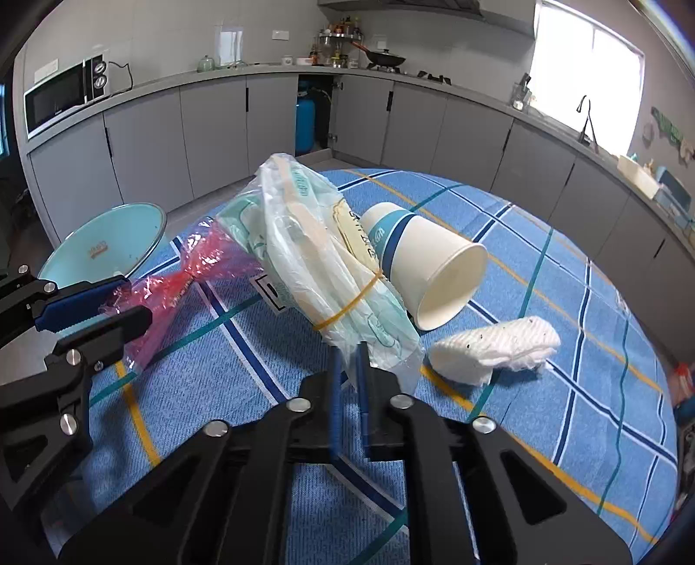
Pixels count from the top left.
The paper cup at [428, 272] — depth in cm? A rough figure will do. -> 15 cm
Guess how far the spot at [267, 376] is from the lens. Give it in cm. A rough figure will do. -> 14 cm
Please verify whether the lens is less than 300 cm from the spot at [442, 109]. -> Yes
So how far away from us is the spot at [540, 257] in this picture in cm? A rough figure will do. -> 26 cm
What distance separates the spot at [180, 370] from the camera in cm? A rough figure will do. -> 13 cm
